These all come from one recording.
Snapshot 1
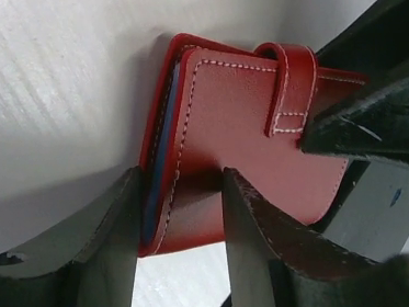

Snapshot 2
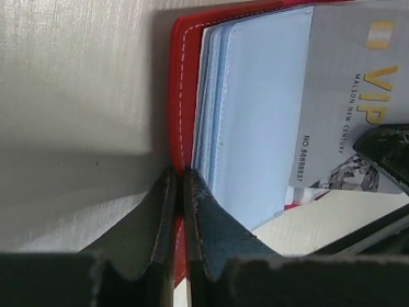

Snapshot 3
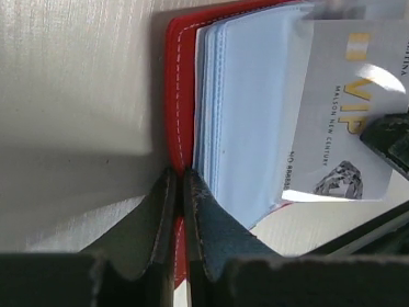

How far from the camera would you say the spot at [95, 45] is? 10.8 cm.
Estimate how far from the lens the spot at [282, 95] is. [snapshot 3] 16.4 cm.
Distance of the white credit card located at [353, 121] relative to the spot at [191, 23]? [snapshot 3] 9.2 cm.
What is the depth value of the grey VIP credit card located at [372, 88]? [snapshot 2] 17.6 cm.
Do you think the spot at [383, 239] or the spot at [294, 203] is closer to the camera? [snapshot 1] The spot at [294, 203].
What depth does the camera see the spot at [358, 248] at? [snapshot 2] 32.3 cm.
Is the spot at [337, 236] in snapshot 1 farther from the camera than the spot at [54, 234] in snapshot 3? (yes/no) Yes.
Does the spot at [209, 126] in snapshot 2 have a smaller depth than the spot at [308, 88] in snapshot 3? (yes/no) Yes.
